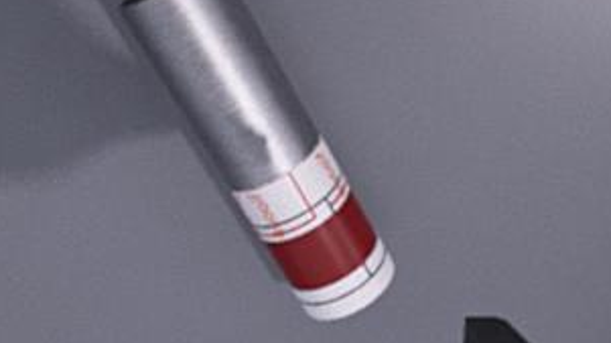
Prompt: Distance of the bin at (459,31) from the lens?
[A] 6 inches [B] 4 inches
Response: [A]

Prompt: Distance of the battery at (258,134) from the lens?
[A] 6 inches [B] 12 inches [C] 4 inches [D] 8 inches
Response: [A]

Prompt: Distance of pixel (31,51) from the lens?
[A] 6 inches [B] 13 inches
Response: [A]

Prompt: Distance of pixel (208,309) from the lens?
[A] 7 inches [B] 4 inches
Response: [A]

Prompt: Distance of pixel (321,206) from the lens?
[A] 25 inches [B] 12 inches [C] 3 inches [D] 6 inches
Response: [D]

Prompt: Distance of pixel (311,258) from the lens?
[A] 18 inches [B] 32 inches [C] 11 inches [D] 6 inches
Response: [D]

